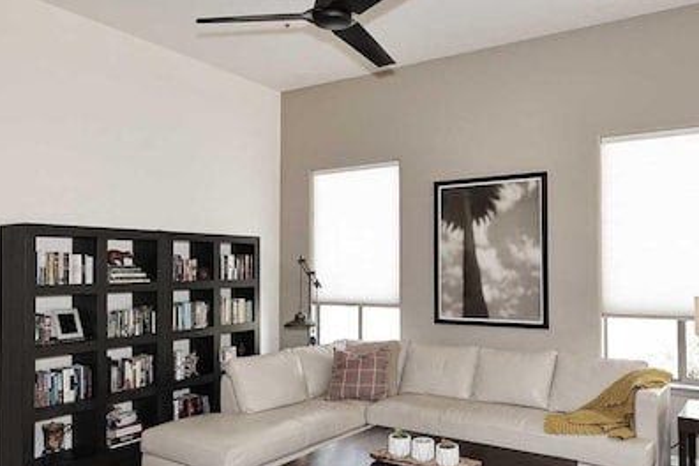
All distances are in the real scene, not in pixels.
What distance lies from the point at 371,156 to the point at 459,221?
121 cm

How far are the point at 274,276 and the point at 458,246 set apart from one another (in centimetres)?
225

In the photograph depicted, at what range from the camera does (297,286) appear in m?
6.57

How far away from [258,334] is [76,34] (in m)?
3.09

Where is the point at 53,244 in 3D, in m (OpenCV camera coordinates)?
(-2.27, 0.09, 4.89)

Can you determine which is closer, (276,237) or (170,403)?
(170,403)

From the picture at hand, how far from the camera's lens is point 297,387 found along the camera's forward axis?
4.74 metres

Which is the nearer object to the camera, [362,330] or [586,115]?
[586,115]

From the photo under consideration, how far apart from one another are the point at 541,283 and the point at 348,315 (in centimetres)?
214

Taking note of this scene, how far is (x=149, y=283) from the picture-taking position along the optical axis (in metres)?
5.12

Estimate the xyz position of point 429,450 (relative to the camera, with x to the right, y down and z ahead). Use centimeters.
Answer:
(43, 117, 317)

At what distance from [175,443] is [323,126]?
3664 millimetres

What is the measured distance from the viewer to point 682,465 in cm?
348

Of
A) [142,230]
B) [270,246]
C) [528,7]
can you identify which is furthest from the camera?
[270,246]

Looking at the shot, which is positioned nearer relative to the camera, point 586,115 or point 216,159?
point 586,115

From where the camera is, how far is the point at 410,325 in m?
5.73

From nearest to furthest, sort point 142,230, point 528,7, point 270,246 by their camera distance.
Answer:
point 528,7, point 142,230, point 270,246

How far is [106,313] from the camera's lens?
485cm

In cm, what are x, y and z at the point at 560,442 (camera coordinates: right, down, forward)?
(135, 134, 372)

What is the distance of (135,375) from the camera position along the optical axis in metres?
5.08

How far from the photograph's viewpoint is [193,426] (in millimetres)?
4030

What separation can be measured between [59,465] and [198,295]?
1842 millimetres

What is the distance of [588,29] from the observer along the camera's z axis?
482cm
